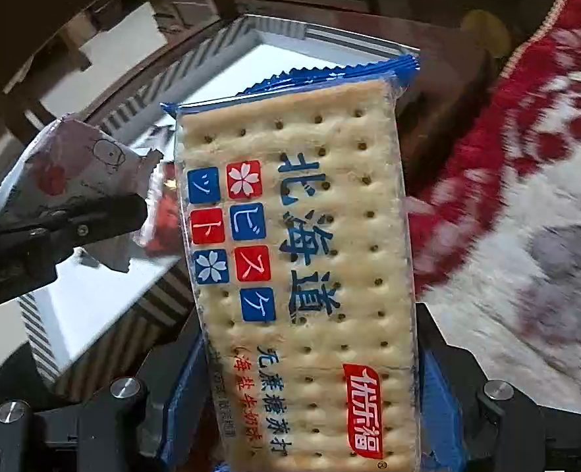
Along the viewing direction, how far away is the spot at pixel (82, 20)?
1) 530.4 centimeters
2) 196.2 centimeters
3) 322.6 centimeters
4) 119.3 centimeters
2) 196.2 centimeters
Depth of the spot at pixel (315, 392) from the viewer?
1) 3.1 centimeters
2) 5.5 centimeters
3) 17.7 centimeters
4) 9.8 centimeters
4) 9.8 centimeters
Please tell me the depth of the spot at pixel (279, 384) as seen from the camera.
1) 30.6 centimeters
2) 53.4 centimeters
3) 10.0 centimeters
4) 17.5 centimeters
3) 10.0 centimeters
Which sits in front relative to the camera, the spot at pixel (319, 227) or the spot at pixel (39, 193)?
1) the spot at pixel (39, 193)
2) the spot at pixel (319, 227)
2) the spot at pixel (319, 227)
How far does the spot at pixel (383, 436) lie from the point of view of this shot?
1) 15.9 centimeters
2) 27.0 centimeters
3) 9.3 centimeters
4) 5.5 centimeters
3) 9.3 centimeters
Distance, the spot at pixel (82, 20) to the spot at pixel (502, 103)?
1) 251.4 centimeters
2) 379.5 centimeters
3) 110.3 centimeters
4) 166.6 centimeters
1) 251.4 centimeters
Roughly how far is the spot at pixel (383, 436) from the spot at pixel (315, 392) in the actual scene?
2.1 centimeters.
